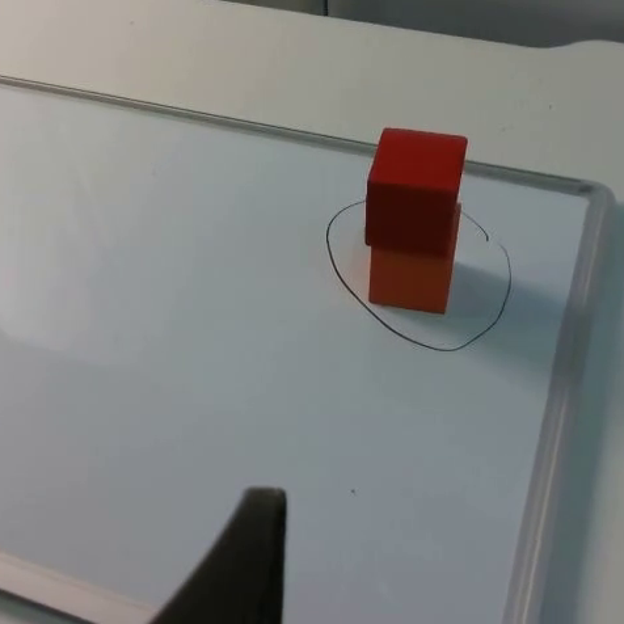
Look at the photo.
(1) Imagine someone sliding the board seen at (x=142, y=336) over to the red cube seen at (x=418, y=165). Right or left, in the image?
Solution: right
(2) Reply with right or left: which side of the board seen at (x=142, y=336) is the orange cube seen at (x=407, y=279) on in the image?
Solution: right
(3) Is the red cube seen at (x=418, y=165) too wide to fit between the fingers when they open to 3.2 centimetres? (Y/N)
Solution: Y
